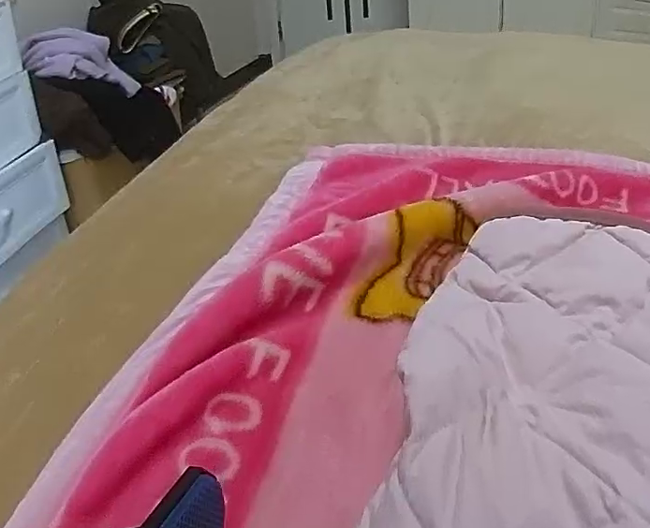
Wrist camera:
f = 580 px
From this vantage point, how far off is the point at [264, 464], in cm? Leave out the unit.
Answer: 33.5
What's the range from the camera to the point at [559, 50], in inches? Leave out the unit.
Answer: 48.5
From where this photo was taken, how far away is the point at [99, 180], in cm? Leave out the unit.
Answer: 147.1
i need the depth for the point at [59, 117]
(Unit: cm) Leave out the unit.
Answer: 134.9
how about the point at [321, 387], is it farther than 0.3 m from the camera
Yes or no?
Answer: yes
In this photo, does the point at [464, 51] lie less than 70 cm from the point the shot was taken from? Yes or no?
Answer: no
